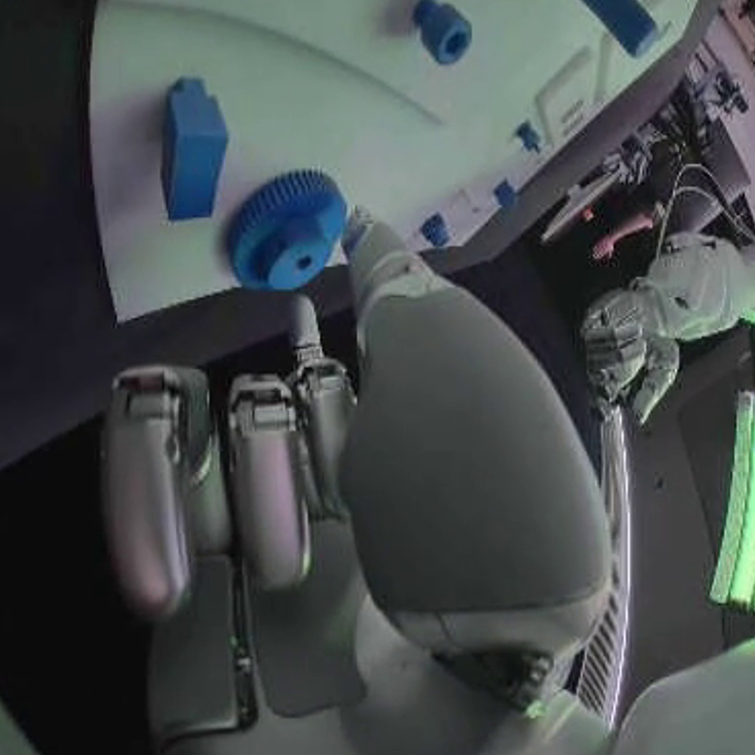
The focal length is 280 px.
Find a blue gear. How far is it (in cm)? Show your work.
Pixel: (286, 228)
Endpoints: (237, 281), (335, 183)
Span in pixels = sqrt((335 - 237)**2 + (281 - 183)**2) = 139 px
Real span ~ 5.7 cm
Depth = focal length * real span / span in pixels = 280 * 5.7 / 139 = 11.5 cm
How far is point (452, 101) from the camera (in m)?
0.11
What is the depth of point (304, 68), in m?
0.07
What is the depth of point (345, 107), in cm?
9.0
